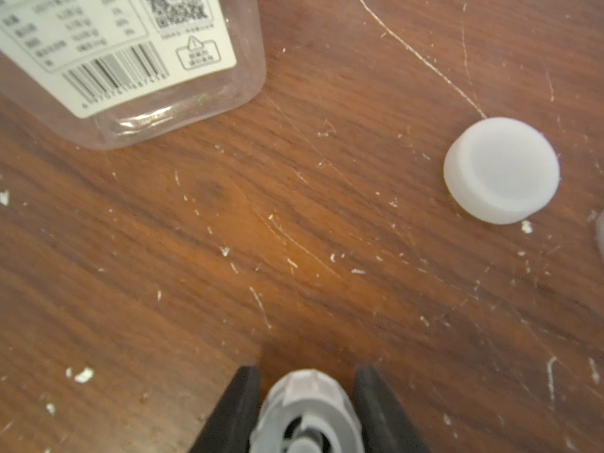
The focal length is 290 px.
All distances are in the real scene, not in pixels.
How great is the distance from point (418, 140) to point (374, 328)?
80mm

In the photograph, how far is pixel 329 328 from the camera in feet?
0.366

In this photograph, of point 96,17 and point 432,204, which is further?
point 432,204

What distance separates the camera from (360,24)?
5.98 inches

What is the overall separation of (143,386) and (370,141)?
12.8cm

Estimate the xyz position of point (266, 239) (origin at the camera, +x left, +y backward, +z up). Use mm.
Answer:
(14, -120, -5)

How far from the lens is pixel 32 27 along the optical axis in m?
0.078

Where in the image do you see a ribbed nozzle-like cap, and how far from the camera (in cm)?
(307, 423), 6.7 cm

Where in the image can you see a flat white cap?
(501, 169)

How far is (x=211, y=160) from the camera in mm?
128

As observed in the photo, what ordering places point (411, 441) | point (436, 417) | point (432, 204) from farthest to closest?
point (432, 204) → point (436, 417) → point (411, 441)

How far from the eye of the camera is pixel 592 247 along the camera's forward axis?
0.403ft

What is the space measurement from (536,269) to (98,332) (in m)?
0.170

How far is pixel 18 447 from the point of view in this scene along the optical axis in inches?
3.86

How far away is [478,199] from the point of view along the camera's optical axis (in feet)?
0.381

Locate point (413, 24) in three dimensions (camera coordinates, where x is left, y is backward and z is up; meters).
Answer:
(-0.059, -0.153, 0.100)

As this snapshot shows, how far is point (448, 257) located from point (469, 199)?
23 mm

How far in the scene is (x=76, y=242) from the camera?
116mm

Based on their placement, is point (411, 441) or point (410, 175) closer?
point (411, 441)
